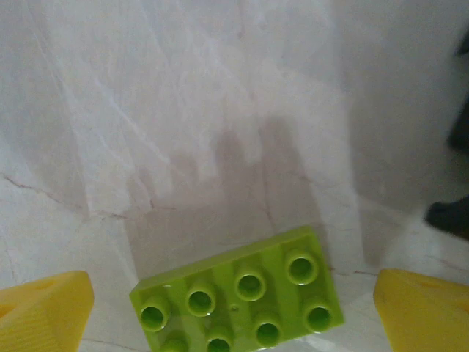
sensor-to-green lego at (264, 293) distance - 3 inches
